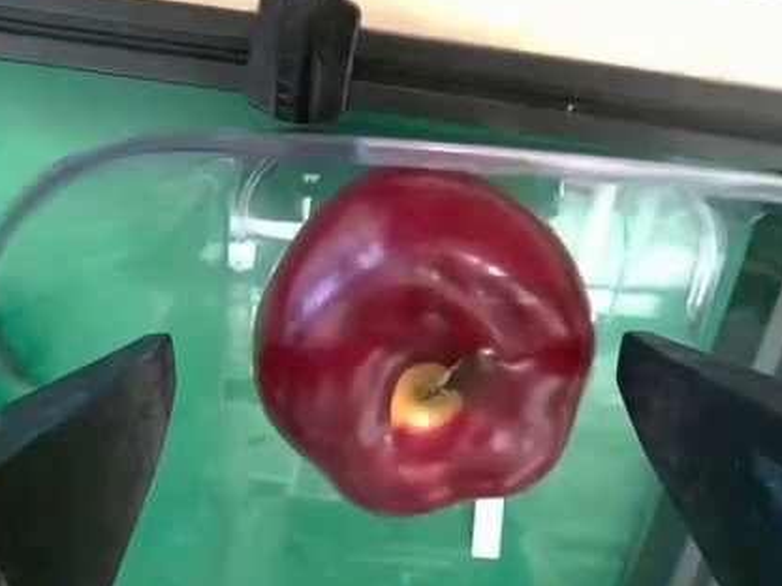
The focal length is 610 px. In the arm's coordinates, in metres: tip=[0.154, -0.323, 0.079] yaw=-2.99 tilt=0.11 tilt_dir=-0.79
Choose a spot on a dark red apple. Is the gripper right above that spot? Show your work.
Dark red apple: at (422, 367)
Spot straight below the gripper: (410, 350)
Offset right in the picture ≈ 0.003 m
Offset up in the picture ≈ -0.003 m
Picture right, in the arm's axes = (cos(yaw), sin(yaw)) = (cos(-2.99), sin(-2.99)) = (-0.989, -0.151)
Picture up, in the arm's axes = (-sin(yaw), cos(yaw)) = (0.151, -0.989)
Move = offset right × picture right + offset up × picture up = 0.003 × (-0.989, -0.151) + (-0.003) × (0.151, -0.989) = (-0.003, 0.003) m
New position = tip + move = (0.154, -0.323) + (-0.003, 0.003) = (0.151, -0.320) m
Distance to move = √((-0.003)² + 0.003²) = 0.004 m
Lined up (within 0.02 m)? 0.004 < 0.02, so yes
